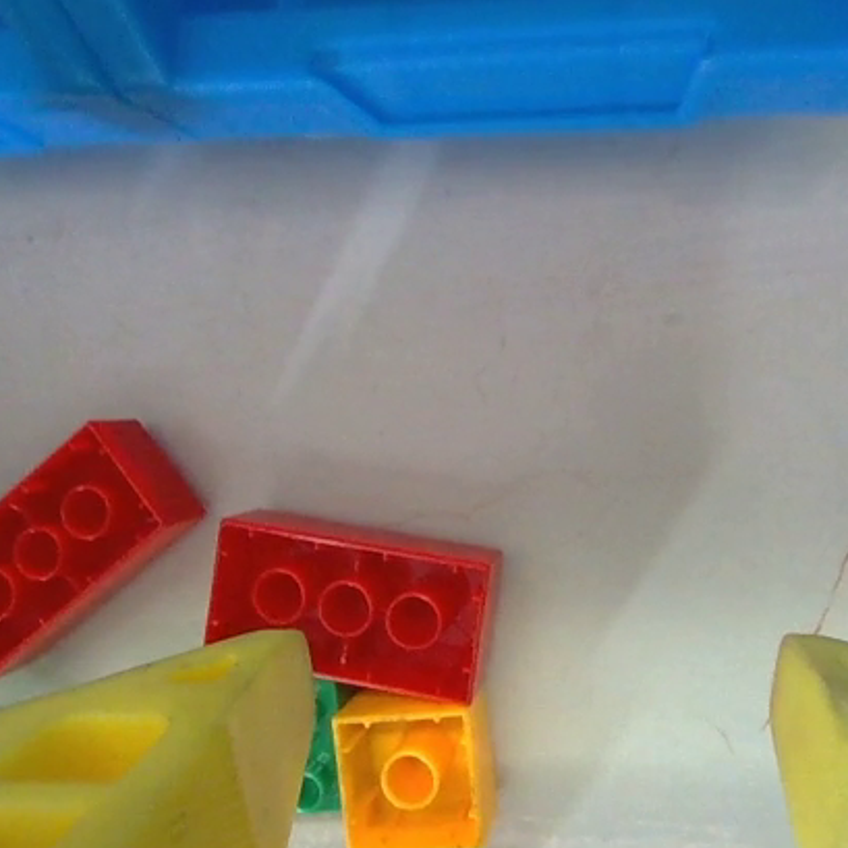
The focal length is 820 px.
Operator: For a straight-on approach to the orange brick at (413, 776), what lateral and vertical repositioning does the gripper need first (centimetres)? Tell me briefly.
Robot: Shift 2.9 centimetres left and 9.0 centimetres down.
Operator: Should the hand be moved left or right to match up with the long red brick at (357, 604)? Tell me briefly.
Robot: Left for the long red brick at (357, 604).
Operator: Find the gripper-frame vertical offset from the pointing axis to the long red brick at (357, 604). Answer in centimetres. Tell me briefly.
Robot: Shift 5.7 centimetres down.
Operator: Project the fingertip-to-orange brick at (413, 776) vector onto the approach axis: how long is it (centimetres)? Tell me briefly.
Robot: 5.5 centimetres.
